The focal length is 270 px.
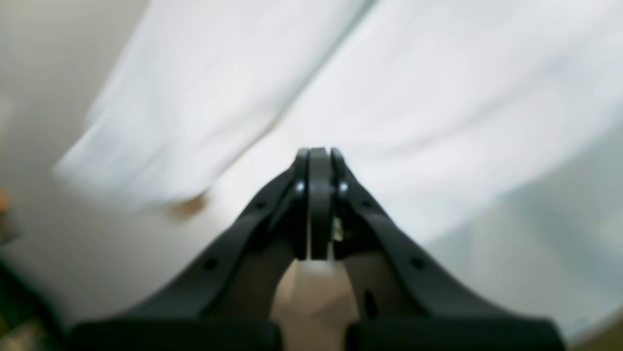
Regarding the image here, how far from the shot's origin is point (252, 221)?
0.262 feet

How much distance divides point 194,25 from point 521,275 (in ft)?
0.70

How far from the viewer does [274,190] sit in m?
0.10

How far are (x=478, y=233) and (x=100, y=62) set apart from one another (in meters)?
0.27

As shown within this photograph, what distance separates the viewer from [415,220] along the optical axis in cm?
13.4

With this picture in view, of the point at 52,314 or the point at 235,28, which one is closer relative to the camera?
the point at 235,28

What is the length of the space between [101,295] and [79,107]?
0.699 feet

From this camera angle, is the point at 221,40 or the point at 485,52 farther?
the point at 221,40

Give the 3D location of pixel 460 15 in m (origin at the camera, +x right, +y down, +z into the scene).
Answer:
(0.054, -0.061, 0.099)

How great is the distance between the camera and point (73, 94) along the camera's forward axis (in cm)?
21.7

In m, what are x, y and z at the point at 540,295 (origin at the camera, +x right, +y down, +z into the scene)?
(0.102, 0.053, 0.119)

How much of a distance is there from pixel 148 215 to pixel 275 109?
16.4 centimetres

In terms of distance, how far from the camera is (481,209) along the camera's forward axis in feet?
0.39

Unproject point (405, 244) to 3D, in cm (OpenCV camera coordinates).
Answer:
(2.4, 1.8, 7.1)

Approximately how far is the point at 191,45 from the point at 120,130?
4.12 inches

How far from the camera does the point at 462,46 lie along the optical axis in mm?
101

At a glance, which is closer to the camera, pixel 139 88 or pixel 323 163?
pixel 323 163

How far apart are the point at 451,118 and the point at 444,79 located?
0.054 ft

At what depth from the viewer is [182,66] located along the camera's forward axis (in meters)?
0.17

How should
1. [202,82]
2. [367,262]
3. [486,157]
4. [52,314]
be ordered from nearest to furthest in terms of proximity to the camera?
[367,262] < [486,157] < [202,82] < [52,314]

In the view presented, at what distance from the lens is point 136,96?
192mm

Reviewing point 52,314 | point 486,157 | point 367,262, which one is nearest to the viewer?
point 367,262

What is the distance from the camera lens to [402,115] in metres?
0.12
